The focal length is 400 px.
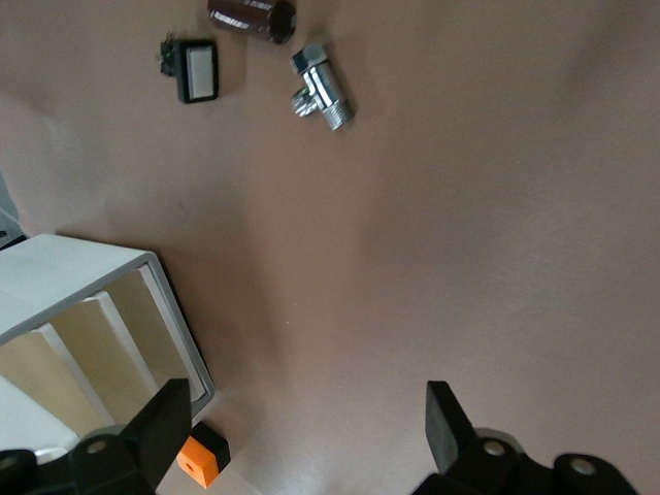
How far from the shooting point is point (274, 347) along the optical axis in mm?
502

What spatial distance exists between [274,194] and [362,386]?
0.749 ft

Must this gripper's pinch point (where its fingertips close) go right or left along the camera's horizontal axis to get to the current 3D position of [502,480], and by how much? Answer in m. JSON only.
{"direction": "right", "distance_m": 0.050}

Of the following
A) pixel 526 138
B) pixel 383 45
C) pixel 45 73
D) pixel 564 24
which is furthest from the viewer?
pixel 45 73

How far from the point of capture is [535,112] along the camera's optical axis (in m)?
0.233

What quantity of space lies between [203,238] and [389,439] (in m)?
0.321

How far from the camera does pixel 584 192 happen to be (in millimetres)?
237

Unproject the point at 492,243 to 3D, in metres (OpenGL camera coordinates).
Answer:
(0.113, 0.006, -0.284)

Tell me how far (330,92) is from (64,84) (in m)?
0.411

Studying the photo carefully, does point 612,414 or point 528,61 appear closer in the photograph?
point 528,61

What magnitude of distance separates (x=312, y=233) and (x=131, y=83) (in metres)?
0.260

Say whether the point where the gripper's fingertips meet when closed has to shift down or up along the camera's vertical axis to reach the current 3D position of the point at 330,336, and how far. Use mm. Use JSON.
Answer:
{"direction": "down", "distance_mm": 29}

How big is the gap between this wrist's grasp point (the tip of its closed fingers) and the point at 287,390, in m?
0.392

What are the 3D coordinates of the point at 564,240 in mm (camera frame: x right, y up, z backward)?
(149, 7, -256)

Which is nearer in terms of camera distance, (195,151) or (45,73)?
(195,151)

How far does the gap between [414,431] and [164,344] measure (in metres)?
0.396

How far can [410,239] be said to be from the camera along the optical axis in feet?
1.049

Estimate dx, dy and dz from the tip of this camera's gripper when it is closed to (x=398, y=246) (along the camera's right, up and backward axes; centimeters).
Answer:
(6.4, 6.6, -16.5)

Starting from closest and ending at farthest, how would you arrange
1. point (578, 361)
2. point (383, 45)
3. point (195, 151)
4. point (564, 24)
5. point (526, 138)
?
point (564, 24) < point (526, 138) < point (383, 45) < point (578, 361) < point (195, 151)

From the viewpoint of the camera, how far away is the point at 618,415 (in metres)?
0.289

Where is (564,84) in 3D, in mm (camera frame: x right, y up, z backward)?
(128, 93, -219)

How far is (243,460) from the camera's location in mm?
741

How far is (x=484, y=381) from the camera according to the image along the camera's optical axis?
0.343 metres

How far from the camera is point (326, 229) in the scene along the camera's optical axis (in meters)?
0.365

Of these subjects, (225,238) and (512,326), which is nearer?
(512,326)

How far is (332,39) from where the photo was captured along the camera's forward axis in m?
0.281

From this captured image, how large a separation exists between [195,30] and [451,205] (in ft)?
0.872
